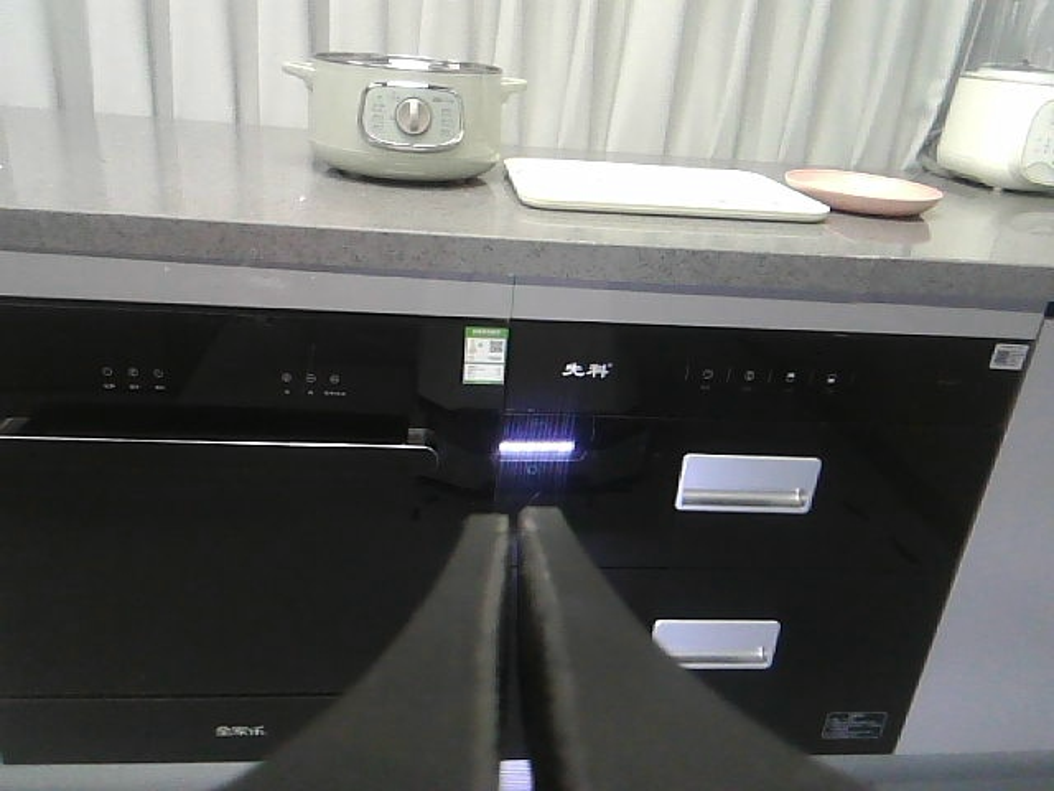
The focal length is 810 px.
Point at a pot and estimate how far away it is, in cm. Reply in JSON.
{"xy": [392, 116], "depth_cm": 93.4}
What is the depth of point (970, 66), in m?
1.37
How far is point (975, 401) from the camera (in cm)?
94.1
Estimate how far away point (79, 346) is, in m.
0.82
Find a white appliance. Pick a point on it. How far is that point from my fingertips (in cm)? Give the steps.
Where the fingertips would meet: pixel (509, 564), depth ≈ 12.0 cm
White appliance: pixel (997, 139), depth ≈ 128.9 cm
Ahead = object depth - fingertip depth = 128.9 - 12.0 = 116.9 cm
Right of the fingertips ≈ 76.8 cm
Down from the fingertips ≈ -37.8 cm
Straight-line distance = √(ahead² + right² + down²) = √(116.9² + 76.8² + (-37.8)²) = 144.9 cm
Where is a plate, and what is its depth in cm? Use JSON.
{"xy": [847, 190], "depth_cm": 113.2}
